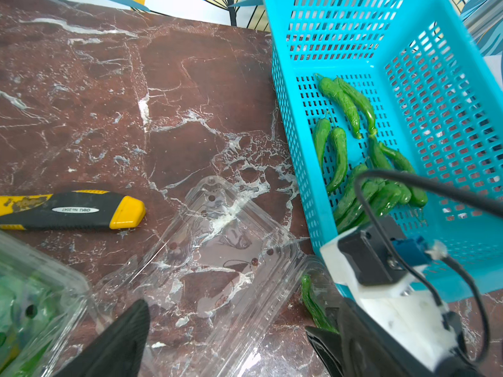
Toward the yellow-black utility knife at pixel (x=83, y=208): must the teal basket at pixel (x=399, y=47) shift left or right in the frame?

Left

In the camera frame, which vertical direction should the end effector take to move away from the teal basket at pixel (x=399, y=47): up or down?

Down

To get the teal basket at pixel (x=399, y=47) over to the yellow-black utility knife at pixel (x=83, y=208), would it have to move closer to the camera or farther from the camera?

Closer

